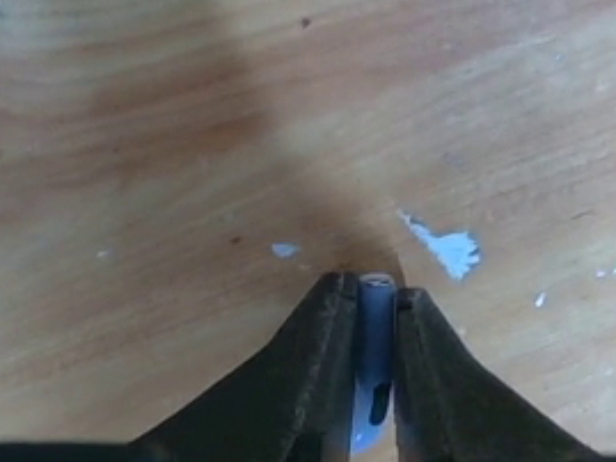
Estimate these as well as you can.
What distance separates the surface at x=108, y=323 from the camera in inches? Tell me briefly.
The surface at x=108, y=323 appears at a camera distance of 5.9 in.
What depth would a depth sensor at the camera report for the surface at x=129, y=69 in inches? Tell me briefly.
The surface at x=129, y=69 has a depth from the camera of 5.0 in.
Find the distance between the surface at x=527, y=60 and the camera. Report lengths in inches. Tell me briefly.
The distance from the camera to the surface at x=527, y=60 is 5.3 in.
